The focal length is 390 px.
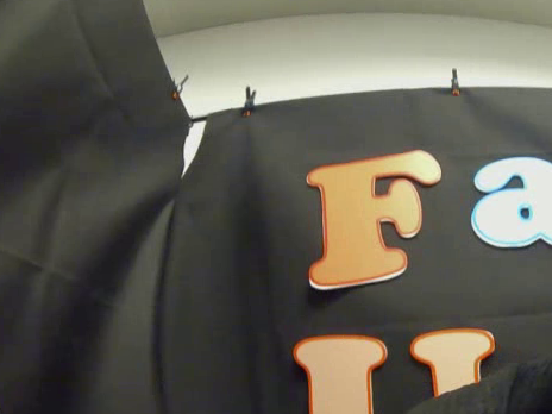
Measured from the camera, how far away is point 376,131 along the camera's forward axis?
2.648 ft

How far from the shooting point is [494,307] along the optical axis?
50.3 centimetres

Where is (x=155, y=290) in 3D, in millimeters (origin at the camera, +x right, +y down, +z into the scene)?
(-252, 172, 721)

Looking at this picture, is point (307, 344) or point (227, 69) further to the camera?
point (227, 69)

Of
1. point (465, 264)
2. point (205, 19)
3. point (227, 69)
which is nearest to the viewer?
point (465, 264)

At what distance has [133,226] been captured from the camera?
0.752 m

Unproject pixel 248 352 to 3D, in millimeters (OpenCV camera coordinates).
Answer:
(-69, 290, 655)

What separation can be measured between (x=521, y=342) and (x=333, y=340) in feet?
0.995

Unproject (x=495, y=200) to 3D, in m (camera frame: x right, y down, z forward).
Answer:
(0.395, -0.020, 0.610)

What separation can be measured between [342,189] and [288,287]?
235mm

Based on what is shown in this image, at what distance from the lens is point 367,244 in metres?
0.646

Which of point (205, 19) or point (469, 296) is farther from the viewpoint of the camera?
point (205, 19)

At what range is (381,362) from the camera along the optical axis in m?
0.527

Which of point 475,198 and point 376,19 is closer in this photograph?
point 475,198

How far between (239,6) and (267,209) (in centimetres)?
138.4

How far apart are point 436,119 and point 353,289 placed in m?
0.468

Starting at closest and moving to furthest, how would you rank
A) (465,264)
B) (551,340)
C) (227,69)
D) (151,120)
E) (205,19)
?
(551,340) < (465,264) < (151,120) < (227,69) < (205,19)

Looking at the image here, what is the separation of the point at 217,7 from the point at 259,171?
4.284ft

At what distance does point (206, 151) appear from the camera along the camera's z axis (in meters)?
0.966

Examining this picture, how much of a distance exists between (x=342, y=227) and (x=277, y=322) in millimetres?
226

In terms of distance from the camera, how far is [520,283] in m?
0.507

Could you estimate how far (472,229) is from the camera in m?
0.596

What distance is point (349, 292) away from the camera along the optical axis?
24.32 inches
